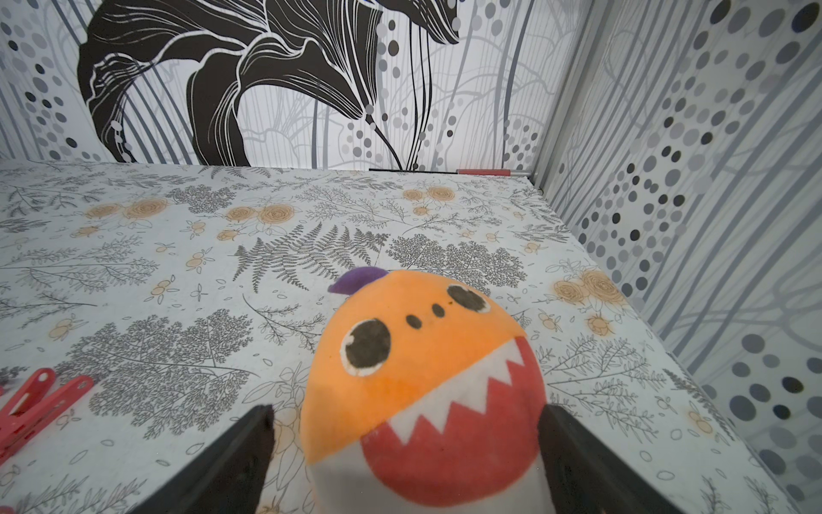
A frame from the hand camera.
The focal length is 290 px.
- wrist-cam fingertip alignment to the orange toy seen at (400,355): left 0.003 m and up 0.005 m
- the orange toy seen at (400,355) distance along gripper axis: 0.022 m
